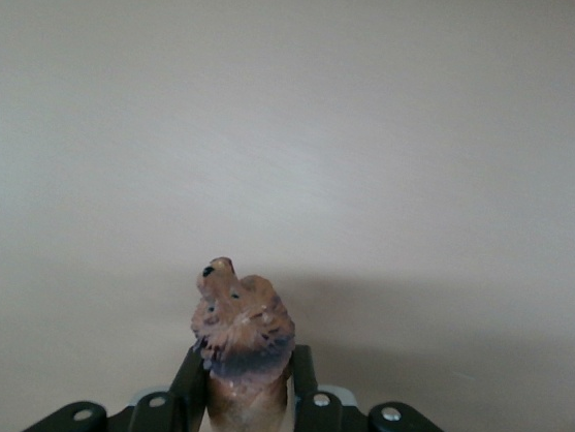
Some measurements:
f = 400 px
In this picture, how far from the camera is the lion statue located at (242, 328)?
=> 4.7 in.
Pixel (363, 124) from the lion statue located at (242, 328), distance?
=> 7.2 in.
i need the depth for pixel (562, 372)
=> 10.1 in.
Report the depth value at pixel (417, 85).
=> 10.3 in.
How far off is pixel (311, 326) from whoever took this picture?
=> 10.3 in.
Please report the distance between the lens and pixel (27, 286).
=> 10.6 in.
